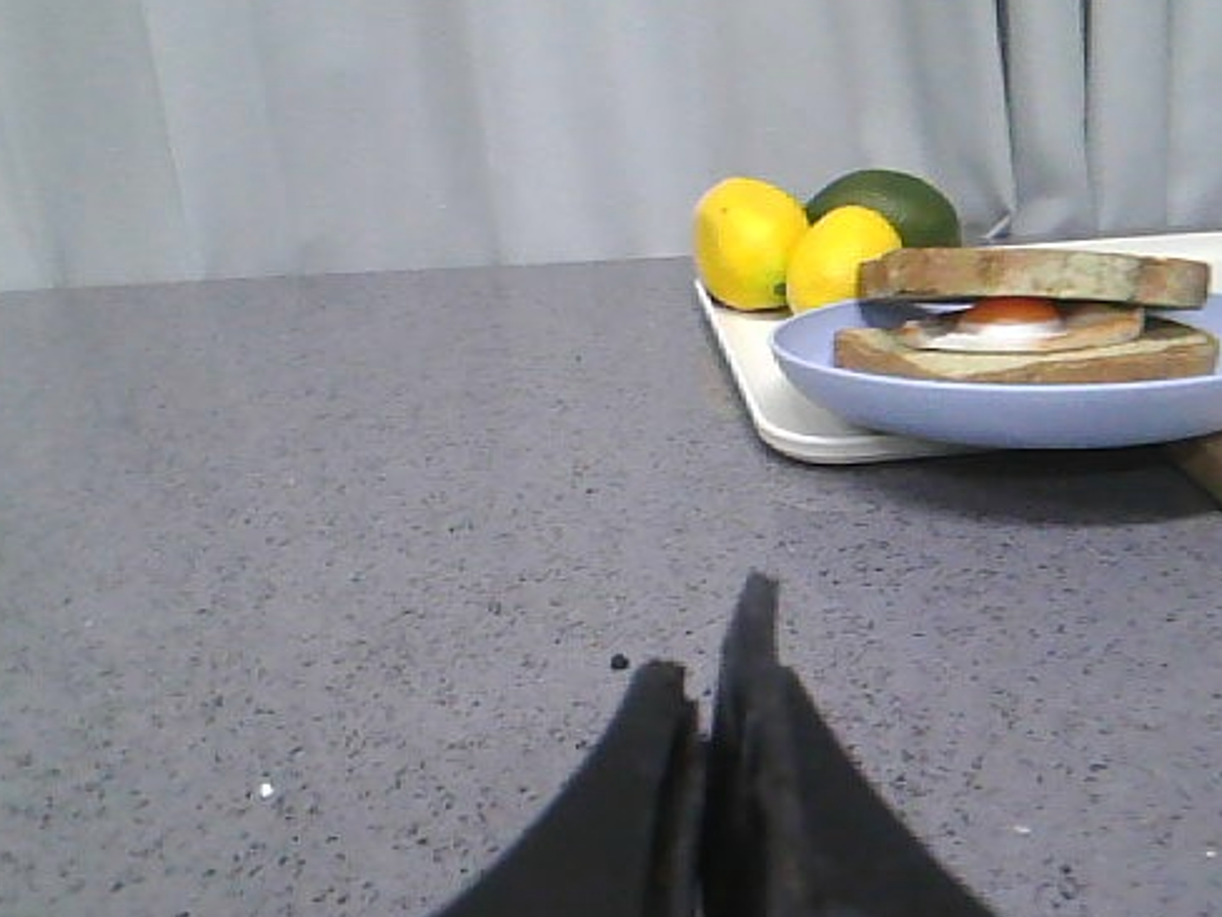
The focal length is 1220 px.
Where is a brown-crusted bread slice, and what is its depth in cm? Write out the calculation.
Position in the image: (1173, 352)
Endpoints: (835, 360), (1217, 348)
Size in the image = √((1217 − 835)² + (360 − 348)²) = 382 px
Physical size ≈ 15.7 cm
Distance from the camera = focal length × physical size / size in the image = 1220 × 15.7 / 382 = 50.1 cm
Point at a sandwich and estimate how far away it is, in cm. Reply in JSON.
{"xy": [1035, 314], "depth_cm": 50.1}
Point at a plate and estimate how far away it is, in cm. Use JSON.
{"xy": [1118, 417], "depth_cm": 42.2}
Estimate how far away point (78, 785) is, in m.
0.327
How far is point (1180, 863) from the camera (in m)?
0.291
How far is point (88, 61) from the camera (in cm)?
70.7
